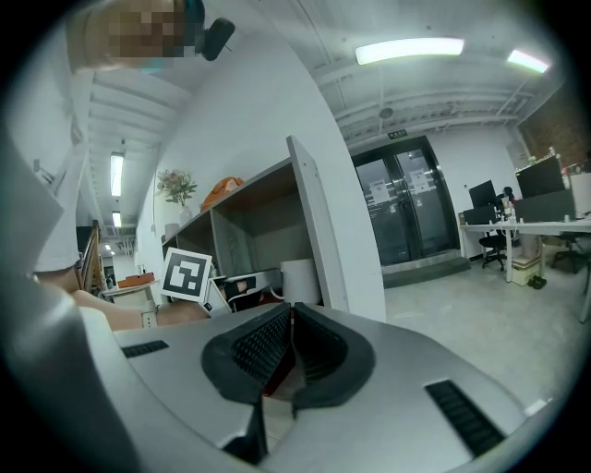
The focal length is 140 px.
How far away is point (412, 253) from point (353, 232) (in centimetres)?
308.3

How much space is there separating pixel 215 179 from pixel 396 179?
3336mm

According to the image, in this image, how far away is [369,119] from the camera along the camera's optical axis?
175.9 centimetres

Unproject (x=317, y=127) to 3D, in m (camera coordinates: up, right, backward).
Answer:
(0.299, 0.061, -0.326)

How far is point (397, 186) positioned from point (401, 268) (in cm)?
170.9

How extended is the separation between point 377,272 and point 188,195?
0.827m

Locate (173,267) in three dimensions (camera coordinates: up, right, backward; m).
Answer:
(-0.042, -0.161, -0.148)

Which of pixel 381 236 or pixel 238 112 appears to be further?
pixel 381 236

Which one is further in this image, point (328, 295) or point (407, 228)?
point (407, 228)

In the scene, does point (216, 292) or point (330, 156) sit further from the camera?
point (330, 156)

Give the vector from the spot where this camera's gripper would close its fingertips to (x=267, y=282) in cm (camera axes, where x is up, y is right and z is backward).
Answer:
(-2.9, -4.2, -12.9)

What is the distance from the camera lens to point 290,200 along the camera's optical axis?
1.226 feet

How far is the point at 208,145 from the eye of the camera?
22.25 inches

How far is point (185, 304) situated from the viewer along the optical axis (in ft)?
0.533

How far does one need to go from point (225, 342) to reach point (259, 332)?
0.020 meters

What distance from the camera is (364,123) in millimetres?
1860

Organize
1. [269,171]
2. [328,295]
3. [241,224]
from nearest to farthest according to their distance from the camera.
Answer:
[328,295] < [269,171] < [241,224]

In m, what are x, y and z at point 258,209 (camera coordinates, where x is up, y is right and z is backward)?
(0.082, -0.116, -0.425)

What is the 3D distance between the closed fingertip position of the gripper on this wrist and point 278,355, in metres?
0.042

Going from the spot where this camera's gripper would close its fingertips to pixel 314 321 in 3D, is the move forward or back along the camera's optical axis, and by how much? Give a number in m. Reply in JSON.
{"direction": "back", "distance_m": 0.028}

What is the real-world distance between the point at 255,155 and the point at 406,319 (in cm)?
227.6

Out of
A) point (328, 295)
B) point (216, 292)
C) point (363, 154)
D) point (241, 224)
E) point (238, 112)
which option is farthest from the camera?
point (363, 154)

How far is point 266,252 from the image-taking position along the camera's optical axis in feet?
1.372

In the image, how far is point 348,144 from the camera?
247.2 cm

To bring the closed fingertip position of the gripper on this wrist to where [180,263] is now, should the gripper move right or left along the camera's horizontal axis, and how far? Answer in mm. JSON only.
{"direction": "left", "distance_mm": 146}

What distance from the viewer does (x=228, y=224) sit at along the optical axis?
370 millimetres

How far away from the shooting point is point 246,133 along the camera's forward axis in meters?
0.441
